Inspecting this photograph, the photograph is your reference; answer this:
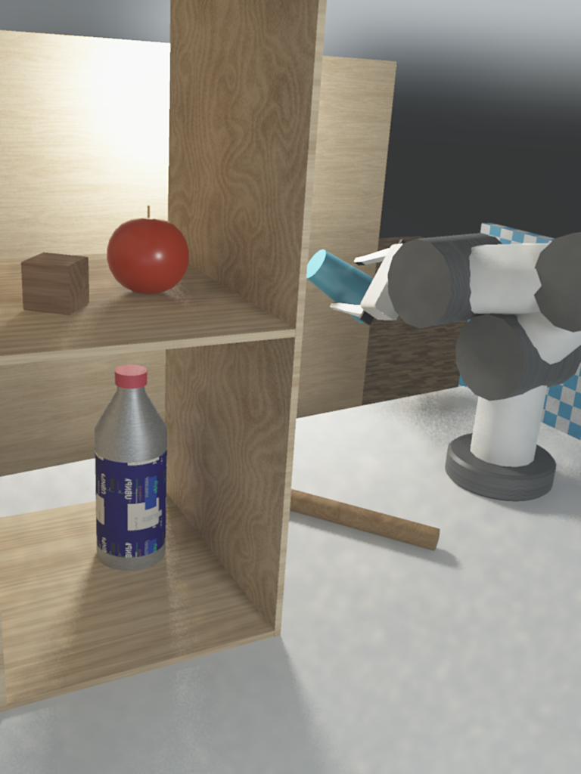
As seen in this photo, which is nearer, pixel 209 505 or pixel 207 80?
pixel 207 80

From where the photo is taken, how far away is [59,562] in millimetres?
838

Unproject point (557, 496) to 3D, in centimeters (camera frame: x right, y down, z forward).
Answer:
(33.3, 13.7, 105.6)

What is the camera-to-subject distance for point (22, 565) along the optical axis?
2.725ft

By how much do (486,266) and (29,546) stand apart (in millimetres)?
580

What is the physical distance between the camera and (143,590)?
2.637ft

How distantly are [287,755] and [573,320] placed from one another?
53.3 cm

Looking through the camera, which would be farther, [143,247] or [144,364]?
[144,364]

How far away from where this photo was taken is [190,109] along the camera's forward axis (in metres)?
0.797

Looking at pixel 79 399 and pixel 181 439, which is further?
pixel 79 399

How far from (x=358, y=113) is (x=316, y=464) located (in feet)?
2.229

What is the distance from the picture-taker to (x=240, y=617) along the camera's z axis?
77.5cm

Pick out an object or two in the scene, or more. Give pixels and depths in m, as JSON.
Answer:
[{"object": "cup", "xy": [338, 279], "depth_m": 1.242}]

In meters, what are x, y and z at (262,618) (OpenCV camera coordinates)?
(-0.026, 0.212, 0.775)

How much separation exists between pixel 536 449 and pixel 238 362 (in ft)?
1.670

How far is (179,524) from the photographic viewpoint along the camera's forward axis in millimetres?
921

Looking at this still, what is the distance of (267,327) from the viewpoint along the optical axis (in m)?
0.659

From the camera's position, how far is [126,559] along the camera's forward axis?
2.718 feet
